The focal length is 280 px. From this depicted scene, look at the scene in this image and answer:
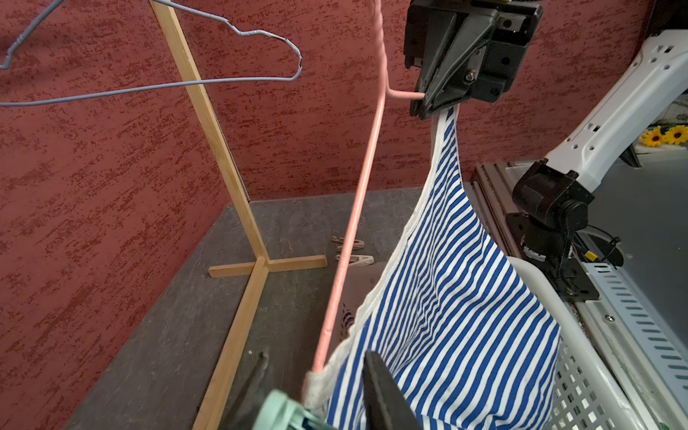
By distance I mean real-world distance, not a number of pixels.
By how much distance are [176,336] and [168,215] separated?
0.276 m

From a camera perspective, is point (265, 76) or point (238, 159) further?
point (238, 159)

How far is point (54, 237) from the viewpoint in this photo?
1.386 ft

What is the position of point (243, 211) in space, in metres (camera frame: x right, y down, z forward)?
(-0.194, -0.006, 0.525)

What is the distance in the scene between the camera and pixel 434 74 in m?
0.229

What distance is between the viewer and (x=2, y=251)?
36.1 centimetres

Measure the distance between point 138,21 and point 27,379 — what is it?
678mm

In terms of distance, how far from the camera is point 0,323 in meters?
0.358

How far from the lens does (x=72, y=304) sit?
0.446 metres

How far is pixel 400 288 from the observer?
19.3 centimetres

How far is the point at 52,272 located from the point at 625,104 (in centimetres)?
87.4

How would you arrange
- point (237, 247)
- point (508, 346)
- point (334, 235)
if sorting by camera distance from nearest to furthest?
point (508, 346)
point (334, 235)
point (237, 247)

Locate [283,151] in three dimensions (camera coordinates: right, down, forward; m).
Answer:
(-0.187, -0.183, 0.843)

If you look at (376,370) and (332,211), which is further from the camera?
(332,211)

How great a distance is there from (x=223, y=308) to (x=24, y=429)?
1.019 ft

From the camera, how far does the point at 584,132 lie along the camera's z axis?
0.427m

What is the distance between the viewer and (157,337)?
0.521m
